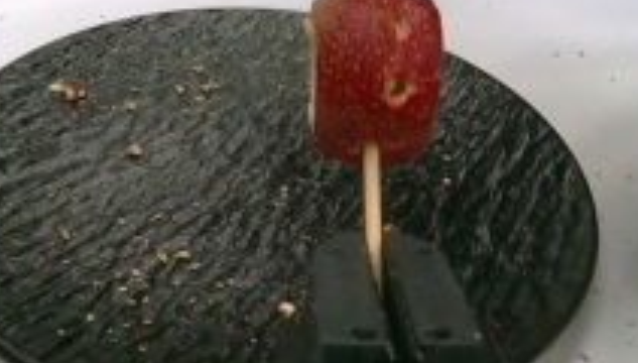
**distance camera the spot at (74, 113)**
The camera sees the spot at (74, 113) at a depth of 23.5 cm.

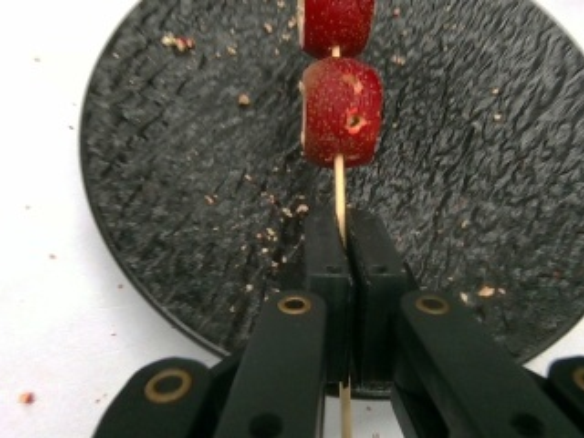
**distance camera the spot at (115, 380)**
The camera sees the spot at (115, 380) at a depth of 13.2 cm.

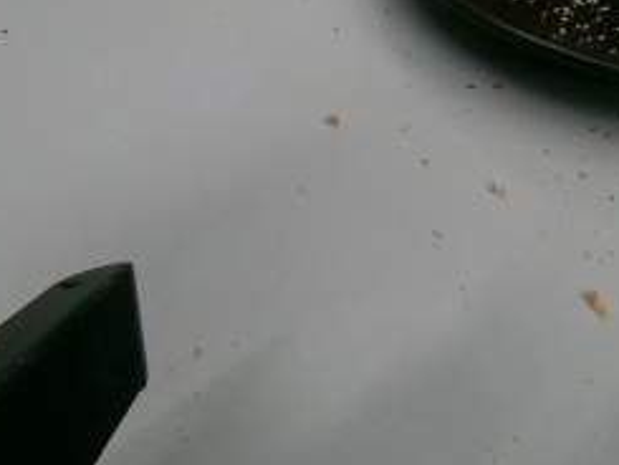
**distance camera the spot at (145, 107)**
The camera sees the spot at (145, 107) at a depth of 17.7 cm.

